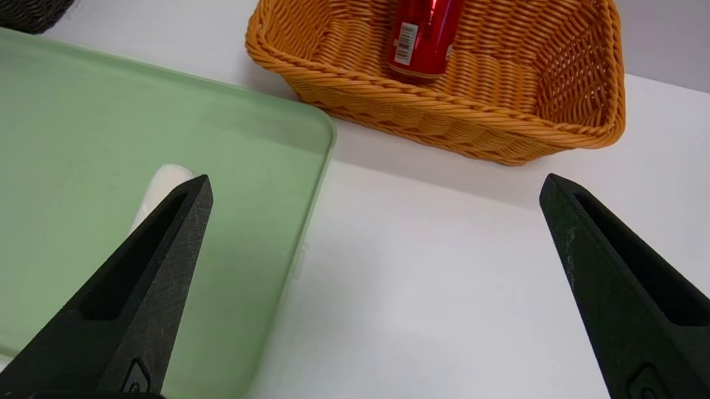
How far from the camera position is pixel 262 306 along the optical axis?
0.32m

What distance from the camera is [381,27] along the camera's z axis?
0.47m

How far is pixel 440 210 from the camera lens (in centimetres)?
37.6

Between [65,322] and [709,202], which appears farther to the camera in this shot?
[709,202]

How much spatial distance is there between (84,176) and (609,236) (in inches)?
14.98

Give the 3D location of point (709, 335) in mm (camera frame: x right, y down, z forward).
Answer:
(58, 22, 72)

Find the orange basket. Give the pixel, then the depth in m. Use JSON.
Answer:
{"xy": [441, 112], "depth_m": 0.320}

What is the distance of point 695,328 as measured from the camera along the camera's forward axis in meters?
0.07

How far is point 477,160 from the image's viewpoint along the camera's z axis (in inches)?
16.03

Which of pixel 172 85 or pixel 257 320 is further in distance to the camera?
pixel 172 85

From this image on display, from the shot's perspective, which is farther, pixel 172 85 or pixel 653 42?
pixel 653 42

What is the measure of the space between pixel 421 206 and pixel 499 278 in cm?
8.6

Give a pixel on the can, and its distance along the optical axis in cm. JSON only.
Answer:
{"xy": [431, 18], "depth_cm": 37.8}

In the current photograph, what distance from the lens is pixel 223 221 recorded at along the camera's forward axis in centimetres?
34.5

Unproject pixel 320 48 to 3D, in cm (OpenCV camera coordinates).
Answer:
(-3.6, -15.3, 44.0)

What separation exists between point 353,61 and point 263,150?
0.14 metres

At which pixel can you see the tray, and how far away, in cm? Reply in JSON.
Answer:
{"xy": [41, 164], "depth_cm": 35.1}

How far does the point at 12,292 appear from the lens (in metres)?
0.30

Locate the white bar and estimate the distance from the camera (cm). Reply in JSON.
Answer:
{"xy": [164, 176], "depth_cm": 29.4}

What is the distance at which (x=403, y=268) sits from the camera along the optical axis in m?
0.34

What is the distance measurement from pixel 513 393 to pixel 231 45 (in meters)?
0.41
